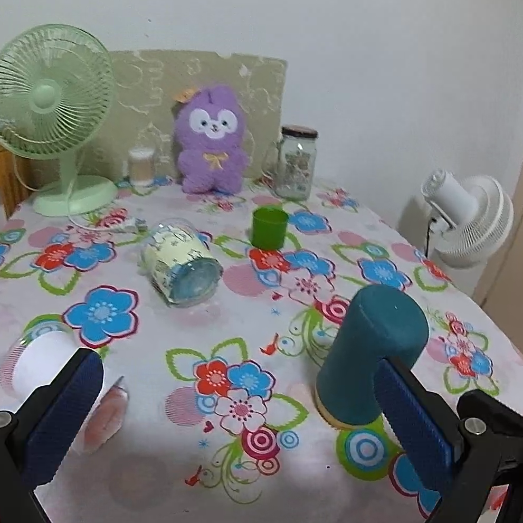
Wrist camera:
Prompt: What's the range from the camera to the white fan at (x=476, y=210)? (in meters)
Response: 0.698 m

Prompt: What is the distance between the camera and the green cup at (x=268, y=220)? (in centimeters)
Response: 48.1 cm

